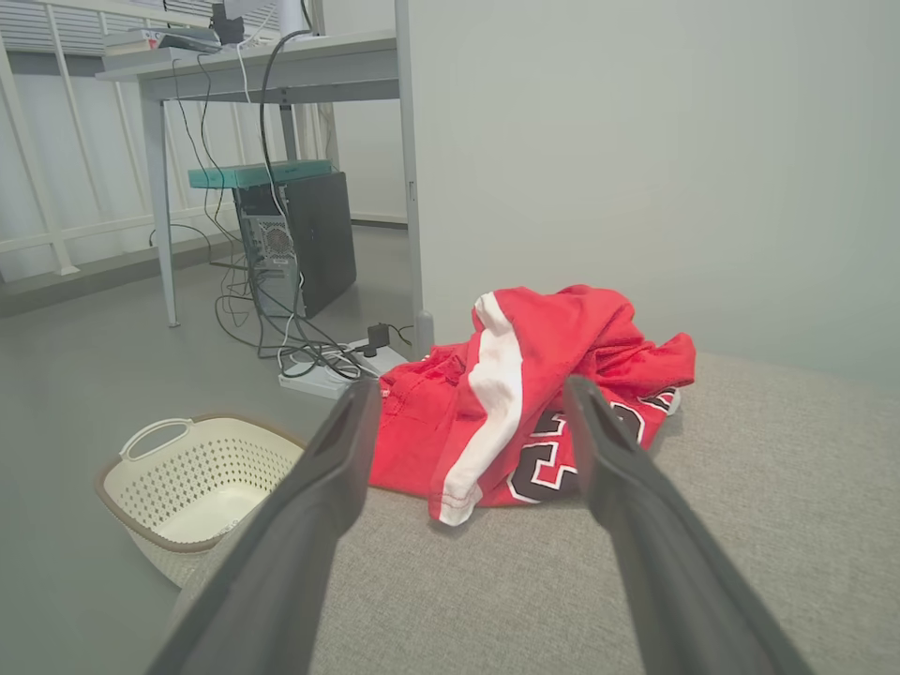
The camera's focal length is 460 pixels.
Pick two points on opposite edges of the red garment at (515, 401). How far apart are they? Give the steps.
True span ≈ 21.6 cm
Edges: (382, 487), (634, 326)
Span in the image = √((634 − 382)² + (487 − 326)²) = 299 px
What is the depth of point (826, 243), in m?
0.620
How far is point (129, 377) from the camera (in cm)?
126.8
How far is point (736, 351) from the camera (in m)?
0.724
